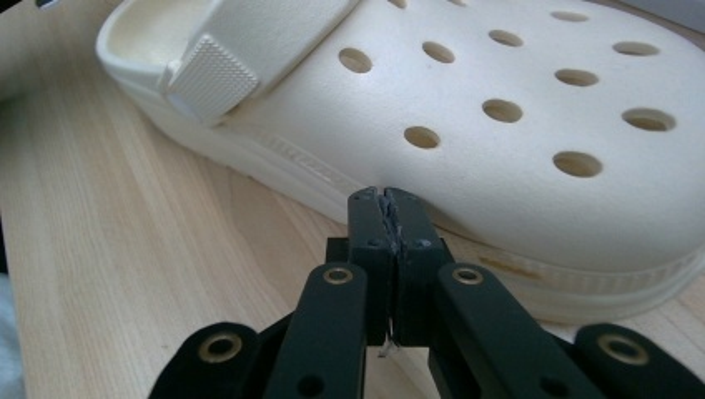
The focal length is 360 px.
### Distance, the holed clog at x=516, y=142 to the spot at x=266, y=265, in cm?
11.1 cm.

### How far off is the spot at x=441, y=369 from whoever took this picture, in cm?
7.1 cm.

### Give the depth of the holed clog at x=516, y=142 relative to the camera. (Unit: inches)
4.0 in.

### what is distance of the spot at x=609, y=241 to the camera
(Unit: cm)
8.8 cm.

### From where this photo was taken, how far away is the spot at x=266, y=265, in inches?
6.2 in.

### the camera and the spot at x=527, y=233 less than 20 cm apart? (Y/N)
Y.

